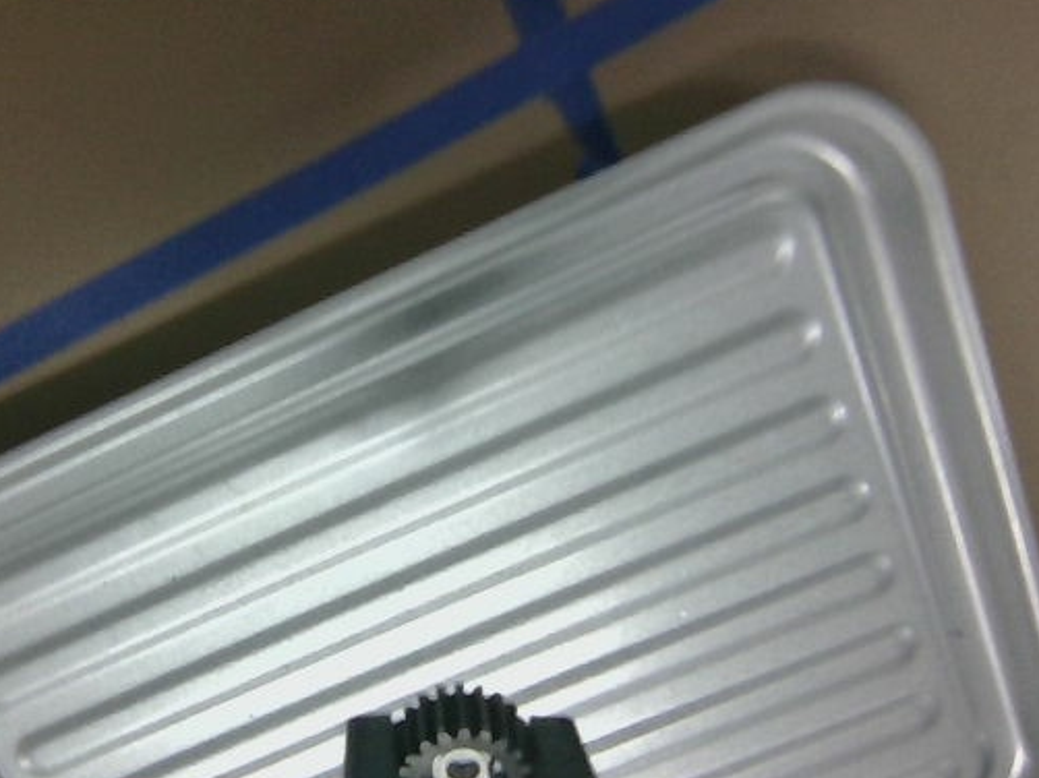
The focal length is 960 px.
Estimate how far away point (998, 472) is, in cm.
21.2
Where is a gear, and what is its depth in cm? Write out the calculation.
Position in the image: (460, 762)
Edges: (401, 768), (525, 765)
Apparent span = √((525 - 401)² + (768 - 765)²) = 124 px
Physical span ≈ 1.8 cm
Depth = focal length × physical span / apparent span = 960 × 1.8 / 124 = 13.9 cm
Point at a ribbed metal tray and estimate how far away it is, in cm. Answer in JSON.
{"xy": [644, 464], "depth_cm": 21.1}
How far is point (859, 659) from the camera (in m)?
0.23
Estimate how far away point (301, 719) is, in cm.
22.7
